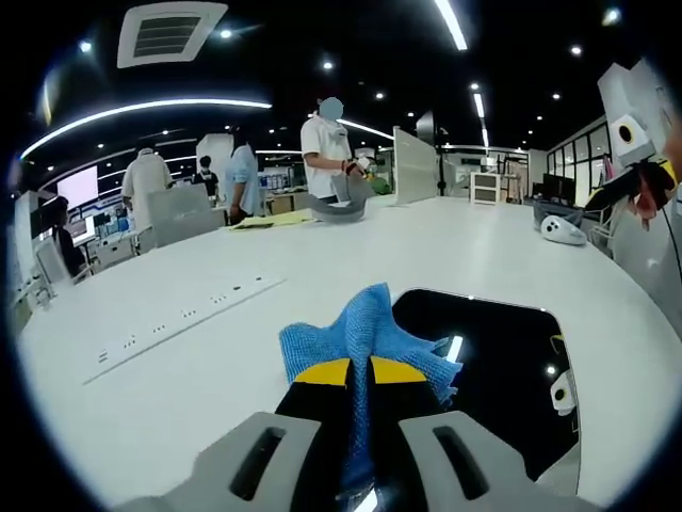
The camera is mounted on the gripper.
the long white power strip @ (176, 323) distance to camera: 0.174 meters.
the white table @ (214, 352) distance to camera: 0.143 meters.
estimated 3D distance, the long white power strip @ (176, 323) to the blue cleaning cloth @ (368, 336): 0.200 meters.
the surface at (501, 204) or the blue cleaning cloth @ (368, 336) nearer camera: The blue cleaning cloth @ (368, 336).
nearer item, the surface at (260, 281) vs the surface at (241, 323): The surface at (241, 323).
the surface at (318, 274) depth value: 0.287 meters.
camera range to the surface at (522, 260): 0.286 meters.
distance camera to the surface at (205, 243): 0.524 meters.
